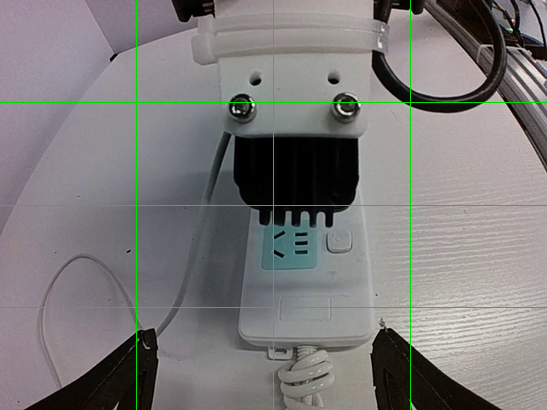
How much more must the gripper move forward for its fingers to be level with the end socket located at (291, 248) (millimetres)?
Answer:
about 89 mm
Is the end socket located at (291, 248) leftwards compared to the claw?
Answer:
nope
